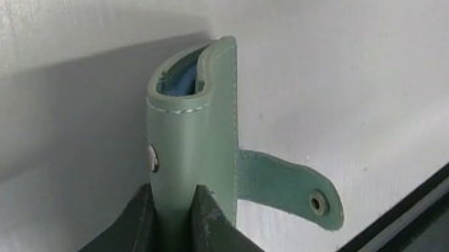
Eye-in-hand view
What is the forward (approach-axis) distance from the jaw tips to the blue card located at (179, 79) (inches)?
0.6 in.
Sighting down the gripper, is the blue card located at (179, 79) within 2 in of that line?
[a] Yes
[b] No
a
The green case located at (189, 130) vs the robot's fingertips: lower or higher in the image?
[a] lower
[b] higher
b
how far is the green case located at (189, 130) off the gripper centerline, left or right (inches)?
0.2 in right.
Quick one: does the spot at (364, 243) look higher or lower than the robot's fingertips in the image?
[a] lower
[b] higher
a
